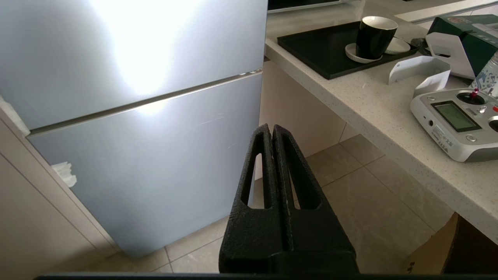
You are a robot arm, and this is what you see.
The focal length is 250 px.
- At what distance from the camera does the black tray appear?
A: 752 millimeters
B: 1457 millimeters
C: 388 millimeters
D: 2825 millimeters
- A
- In the real world, how wide is the black cup?
A: 83 millimeters
B: 50 millimeters
- A
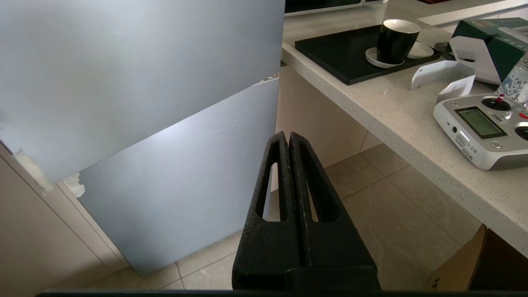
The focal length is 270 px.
- At what distance from the camera does the cardboard box seen at (x=486, y=266) appear?
A: 442 millimeters
B: 828 millimeters
- B
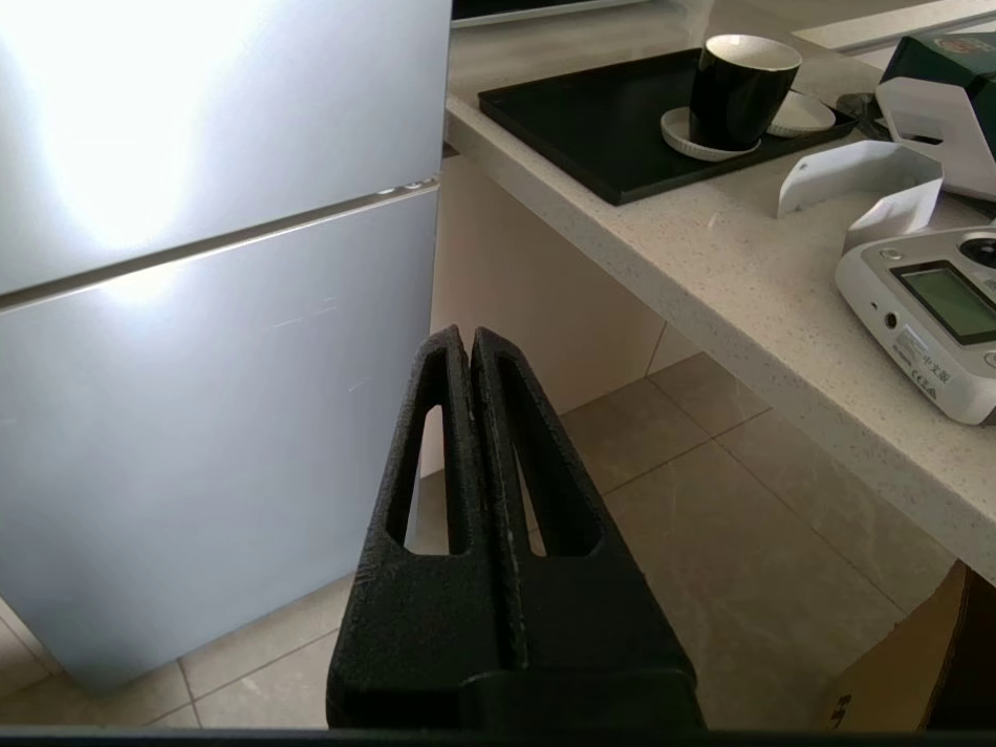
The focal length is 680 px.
- At what distance from the camera does the black tray appear?
A: 1242 millimeters
B: 753 millimeters
C: 277 millimeters
D: 456 millimeters
- B
